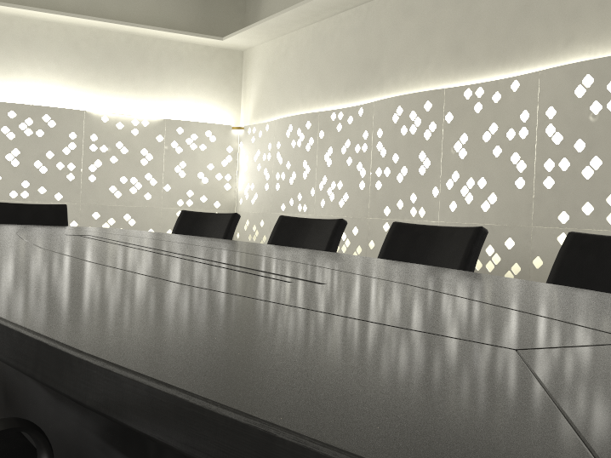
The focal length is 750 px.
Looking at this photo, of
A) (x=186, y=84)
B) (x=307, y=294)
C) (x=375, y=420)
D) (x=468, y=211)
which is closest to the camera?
(x=375, y=420)

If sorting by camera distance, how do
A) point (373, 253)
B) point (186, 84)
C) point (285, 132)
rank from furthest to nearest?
point (186, 84) > point (285, 132) > point (373, 253)

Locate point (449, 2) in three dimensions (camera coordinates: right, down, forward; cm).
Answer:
(72, -113, 380)

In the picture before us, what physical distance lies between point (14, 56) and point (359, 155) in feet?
8.30

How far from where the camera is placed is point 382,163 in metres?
4.14

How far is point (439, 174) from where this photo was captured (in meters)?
3.72

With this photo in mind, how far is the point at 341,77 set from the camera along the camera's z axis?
4655 mm

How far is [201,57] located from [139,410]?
17.9 feet

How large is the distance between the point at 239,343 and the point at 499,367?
0.70ft

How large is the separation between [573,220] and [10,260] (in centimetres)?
232

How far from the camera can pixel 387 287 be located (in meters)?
1.24

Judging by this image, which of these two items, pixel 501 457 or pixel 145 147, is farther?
pixel 145 147

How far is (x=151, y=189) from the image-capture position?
543cm

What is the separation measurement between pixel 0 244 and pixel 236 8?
174 inches

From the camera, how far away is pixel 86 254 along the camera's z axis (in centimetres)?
162

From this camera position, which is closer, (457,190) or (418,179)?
(457,190)

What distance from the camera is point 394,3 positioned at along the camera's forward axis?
4.20m

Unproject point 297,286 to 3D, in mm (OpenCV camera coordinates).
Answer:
(-13, 89, 1172)

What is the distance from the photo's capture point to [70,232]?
2726 millimetres

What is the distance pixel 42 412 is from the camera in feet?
4.83

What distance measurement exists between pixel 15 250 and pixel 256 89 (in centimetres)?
420

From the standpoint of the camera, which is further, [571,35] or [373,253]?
[373,253]

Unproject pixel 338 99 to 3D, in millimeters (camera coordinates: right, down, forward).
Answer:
(202, -805, 4681)
